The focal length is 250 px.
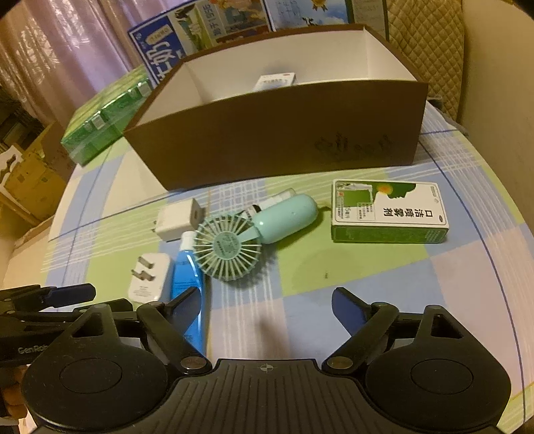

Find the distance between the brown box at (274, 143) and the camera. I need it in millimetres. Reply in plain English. The picture puts the brown box at (274, 143) at a depth of 260 mm.
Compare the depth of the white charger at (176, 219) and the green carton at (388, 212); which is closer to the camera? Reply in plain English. In the comparison between the white charger at (176, 219) and the green carton at (388, 212), the closer to the camera is the green carton.
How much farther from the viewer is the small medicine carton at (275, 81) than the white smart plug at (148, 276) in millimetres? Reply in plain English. Along the optical axis, the small medicine carton at (275, 81) is offset behind the white smart plug at (148, 276) by 128 mm.
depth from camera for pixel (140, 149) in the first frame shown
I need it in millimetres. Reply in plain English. The depth of pixel (140, 149) in the first frame shown is 270 mm.
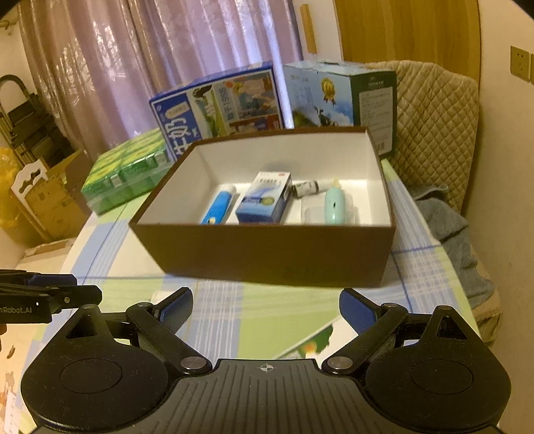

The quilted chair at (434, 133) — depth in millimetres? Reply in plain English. Judging by eye, the quilted chair at (434, 133) is 571 mm from the camera.
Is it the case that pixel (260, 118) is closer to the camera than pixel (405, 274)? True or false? false
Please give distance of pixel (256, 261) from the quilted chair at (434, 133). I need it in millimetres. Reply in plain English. The distance of pixel (256, 261) from the quilted chair at (434, 133) is about 653 mm.
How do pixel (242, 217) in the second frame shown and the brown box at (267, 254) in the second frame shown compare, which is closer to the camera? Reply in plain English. Of pixel (242, 217) in the second frame shown and the brown box at (267, 254) in the second frame shown, nearest the camera position is the brown box at (267, 254) in the second frame shown.
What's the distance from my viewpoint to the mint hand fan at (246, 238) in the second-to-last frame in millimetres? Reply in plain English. The mint hand fan at (246, 238) in the second-to-last frame has a depth from the camera of 222 mm.
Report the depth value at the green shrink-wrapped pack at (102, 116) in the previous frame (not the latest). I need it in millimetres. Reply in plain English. From where the picture was taken, the green shrink-wrapped pack at (102, 116) in the previous frame (not the latest) is about 438 mm away.
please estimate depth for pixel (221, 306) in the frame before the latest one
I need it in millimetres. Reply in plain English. The camera's distance to pixel (221, 306) in the frame before the latest one comes out to 236 mm.
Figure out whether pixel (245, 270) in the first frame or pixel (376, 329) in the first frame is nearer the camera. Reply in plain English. Between pixel (376, 329) in the first frame and pixel (245, 270) in the first frame, the lens is nearest to pixel (376, 329) in the first frame.
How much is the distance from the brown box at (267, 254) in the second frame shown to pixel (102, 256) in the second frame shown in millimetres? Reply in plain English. The distance separating the brown box at (267, 254) in the second frame shown and pixel (102, 256) in the second frame shown is roughly 408 mm.
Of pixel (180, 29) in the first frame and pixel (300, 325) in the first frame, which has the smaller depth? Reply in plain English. Out of pixel (180, 29) in the first frame and pixel (300, 325) in the first frame, closest to the camera is pixel (300, 325) in the first frame.
